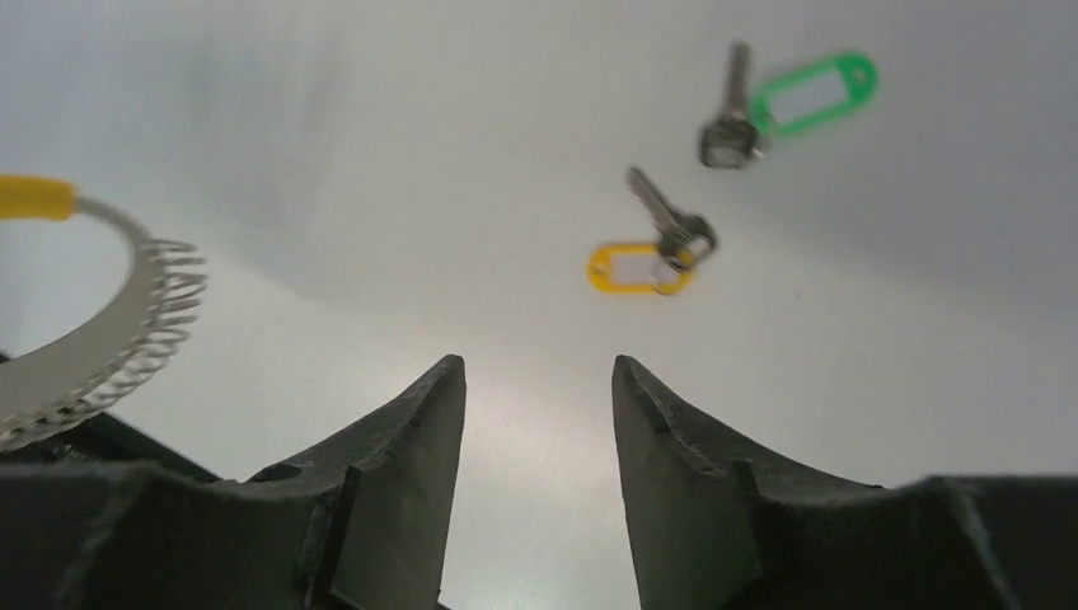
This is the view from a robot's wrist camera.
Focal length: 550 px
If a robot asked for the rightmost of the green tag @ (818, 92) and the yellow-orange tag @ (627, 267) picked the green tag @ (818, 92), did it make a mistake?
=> no
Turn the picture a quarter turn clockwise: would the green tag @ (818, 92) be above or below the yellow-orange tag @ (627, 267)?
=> below
